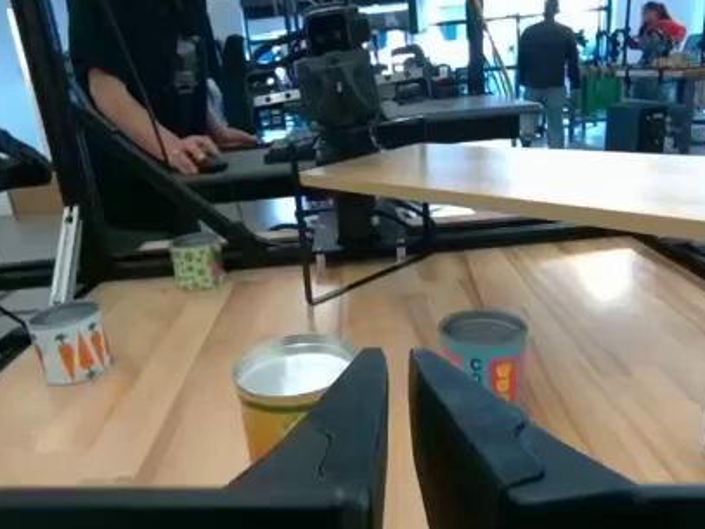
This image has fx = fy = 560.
Depth estimate for the point at column 122, row 382, please. In mm, please. Number only.
Answer: 495
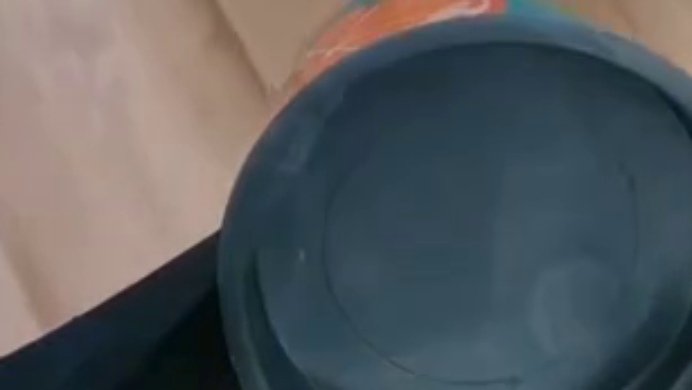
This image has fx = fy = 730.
Depth estimate for the point at column 280, row 260, please. In mm, please. Number only.
Answer: 94
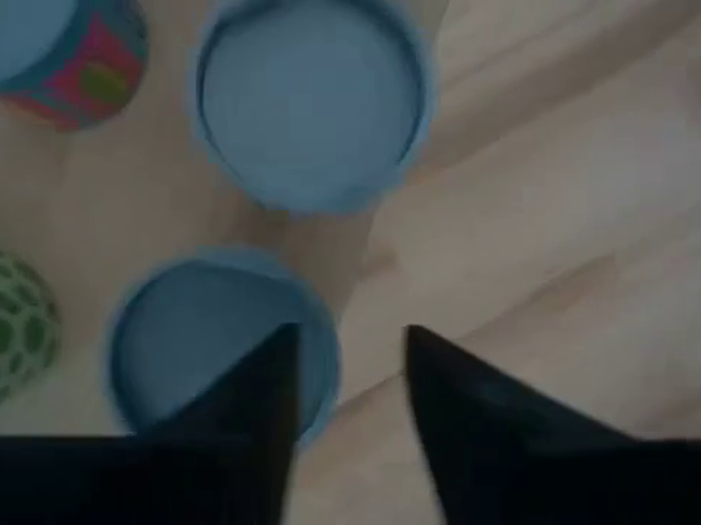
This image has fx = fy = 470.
Depth estimate for the point at column 568, row 279, please. In mm, please. Number only.
Answer: 355
